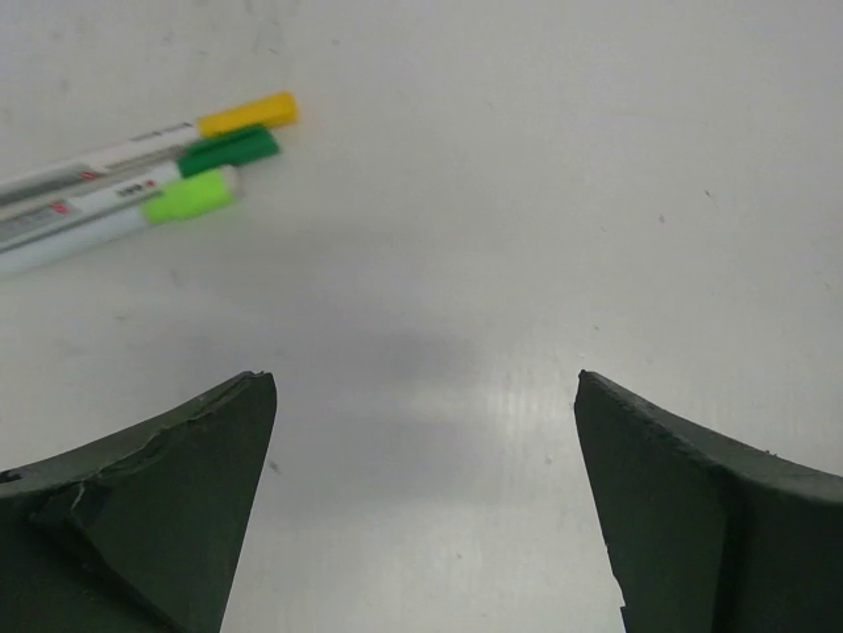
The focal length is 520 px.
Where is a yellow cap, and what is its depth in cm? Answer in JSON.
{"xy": [273, 111], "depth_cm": 21.7}
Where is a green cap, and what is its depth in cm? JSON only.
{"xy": [250, 144], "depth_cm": 21.5}
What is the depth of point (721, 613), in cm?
7.6
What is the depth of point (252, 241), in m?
0.223
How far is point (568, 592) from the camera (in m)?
0.229
